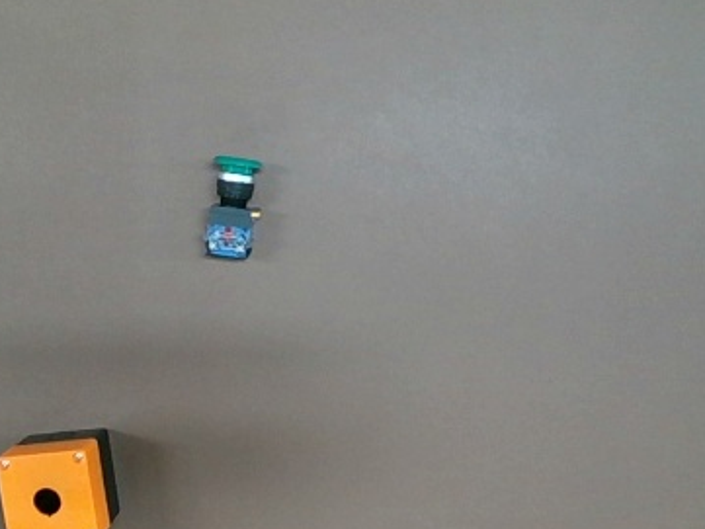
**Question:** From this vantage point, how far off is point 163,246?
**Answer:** around 61.3 cm

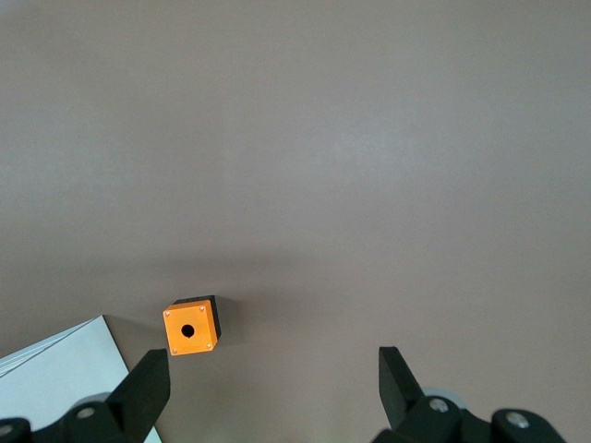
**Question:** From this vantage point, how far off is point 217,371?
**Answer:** around 65.4 cm

